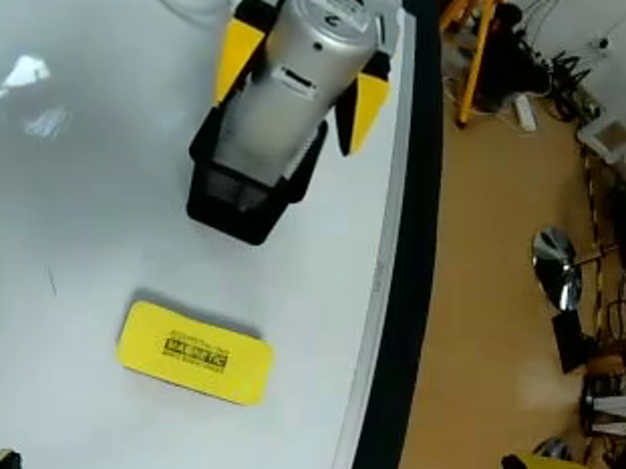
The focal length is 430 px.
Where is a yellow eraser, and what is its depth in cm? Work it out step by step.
Location: (200, 357)
Edge pixels: (124, 331), (265, 378)
Size in pixels = sqrt((265 - 124)**2 + (378 - 331)**2) = 149 px
Real size ~ 10.6 cm
Depth = focal length * real size / size in pixels = 430 * 10.6 / 149 = 30.6 cm
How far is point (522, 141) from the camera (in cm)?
166.7
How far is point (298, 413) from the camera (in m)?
0.328
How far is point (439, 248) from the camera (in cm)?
137.2
